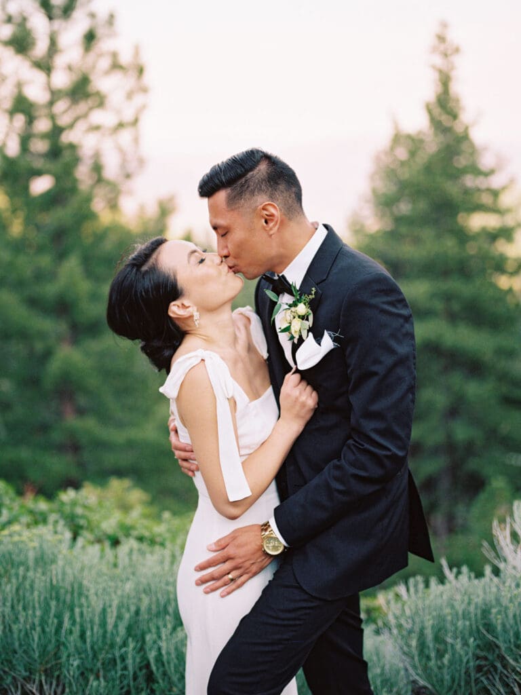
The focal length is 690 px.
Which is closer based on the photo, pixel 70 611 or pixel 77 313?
pixel 70 611

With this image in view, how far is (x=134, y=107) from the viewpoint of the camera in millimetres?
16438

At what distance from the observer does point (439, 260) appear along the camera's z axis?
19922 mm

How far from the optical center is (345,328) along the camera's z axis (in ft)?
8.12

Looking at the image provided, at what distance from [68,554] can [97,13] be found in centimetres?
1540

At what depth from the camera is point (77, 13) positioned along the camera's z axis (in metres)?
16.1

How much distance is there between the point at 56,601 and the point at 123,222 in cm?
1504

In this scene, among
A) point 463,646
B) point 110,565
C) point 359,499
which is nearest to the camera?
point 359,499

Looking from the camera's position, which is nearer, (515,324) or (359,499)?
(359,499)

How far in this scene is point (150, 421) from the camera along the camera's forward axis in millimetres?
18609

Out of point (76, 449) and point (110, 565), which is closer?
point (110, 565)

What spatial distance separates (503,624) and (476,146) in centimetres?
1916

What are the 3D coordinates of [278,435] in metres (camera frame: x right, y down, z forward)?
(0.07, 0.33, 2.63)

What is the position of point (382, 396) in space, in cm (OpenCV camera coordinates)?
(42, 17, 240)

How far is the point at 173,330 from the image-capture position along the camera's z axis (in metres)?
2.86

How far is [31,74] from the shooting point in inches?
617

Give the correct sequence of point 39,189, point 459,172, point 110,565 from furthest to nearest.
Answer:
1. point 459,172
2. point 39,189
3. point 110,565

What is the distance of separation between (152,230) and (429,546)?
48.2ft

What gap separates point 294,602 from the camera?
2.46m

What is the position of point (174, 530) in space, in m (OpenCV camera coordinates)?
(-0.67, 1.43, 5.45)

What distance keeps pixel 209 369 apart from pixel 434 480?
20646mm

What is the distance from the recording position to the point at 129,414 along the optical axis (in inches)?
722

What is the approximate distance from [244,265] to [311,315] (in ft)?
1.29
